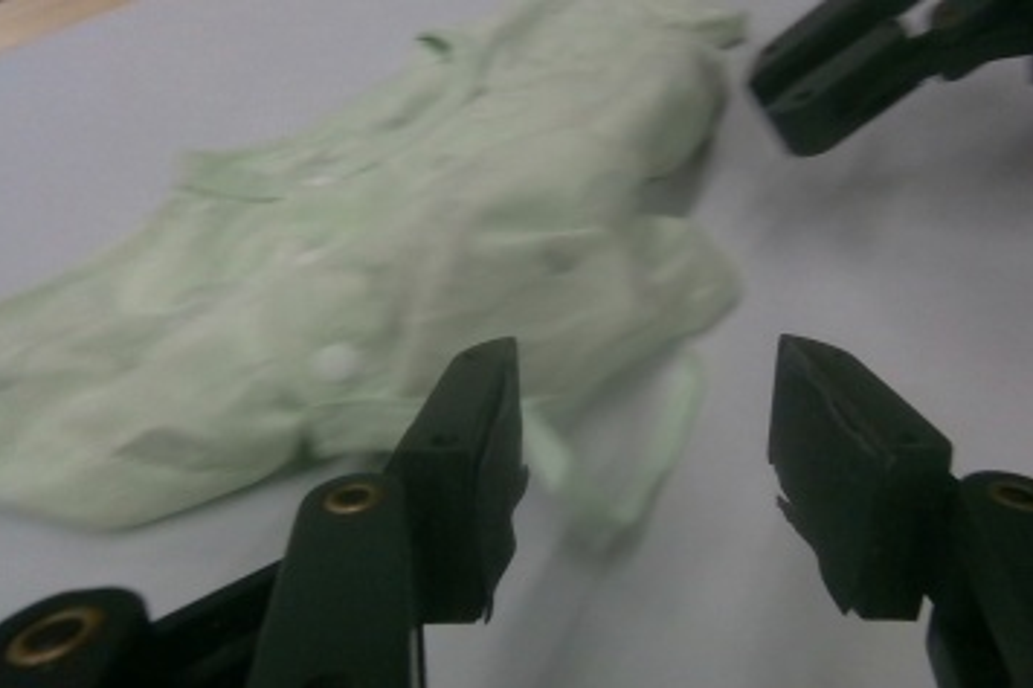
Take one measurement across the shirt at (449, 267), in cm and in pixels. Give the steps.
Actual span ≈ 18.8 cm
Edges: (93, 256), (734, 277)
Span in pixels = √((734 - 93)² + (277 - 256)²) = 641 px
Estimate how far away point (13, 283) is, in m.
0.178
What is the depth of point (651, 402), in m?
0.155
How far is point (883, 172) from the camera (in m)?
0.215
